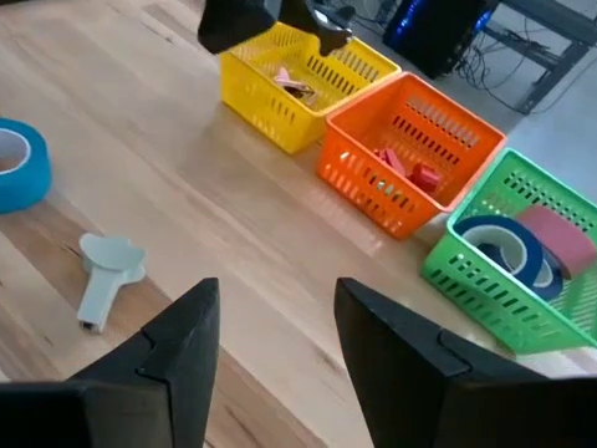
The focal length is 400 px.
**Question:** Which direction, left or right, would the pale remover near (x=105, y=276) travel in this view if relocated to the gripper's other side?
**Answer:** Right.

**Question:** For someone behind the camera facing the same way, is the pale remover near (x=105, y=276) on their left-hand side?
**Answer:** Yes.

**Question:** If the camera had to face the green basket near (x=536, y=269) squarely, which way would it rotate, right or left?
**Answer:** Right.

